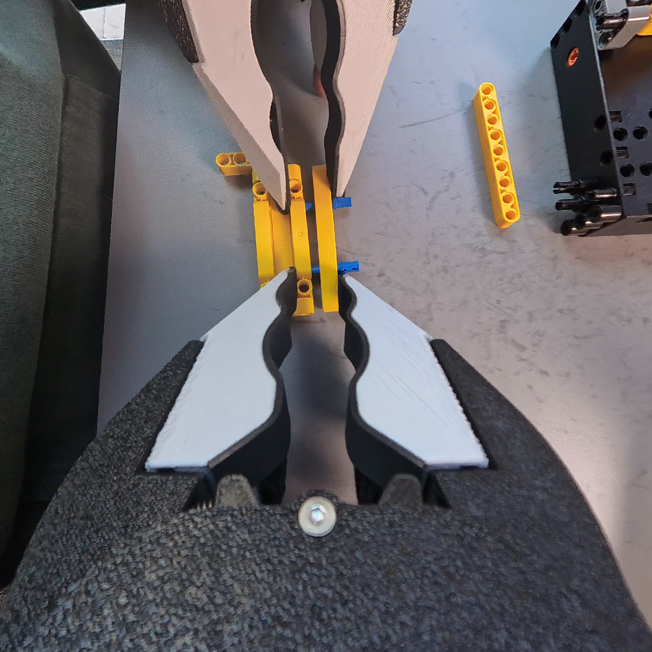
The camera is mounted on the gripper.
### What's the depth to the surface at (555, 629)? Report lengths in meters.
0.044m

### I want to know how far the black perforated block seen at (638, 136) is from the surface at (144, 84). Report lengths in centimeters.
23.6cm

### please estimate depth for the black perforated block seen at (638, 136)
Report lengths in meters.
0.137m

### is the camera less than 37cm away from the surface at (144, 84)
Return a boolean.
True

